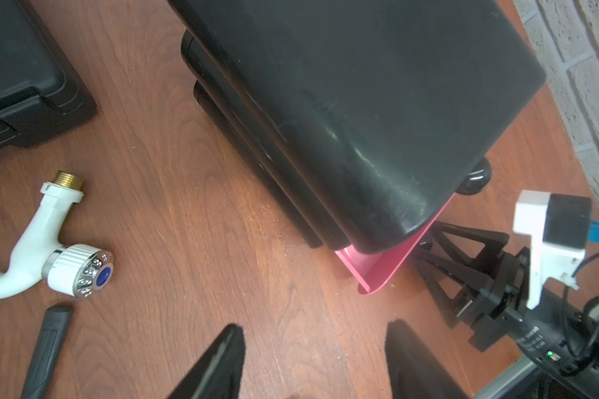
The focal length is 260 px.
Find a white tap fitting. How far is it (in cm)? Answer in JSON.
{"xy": [77, 267], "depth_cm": 20.6}
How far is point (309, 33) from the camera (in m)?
0.138
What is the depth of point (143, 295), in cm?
24.7
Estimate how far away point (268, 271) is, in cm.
28.4
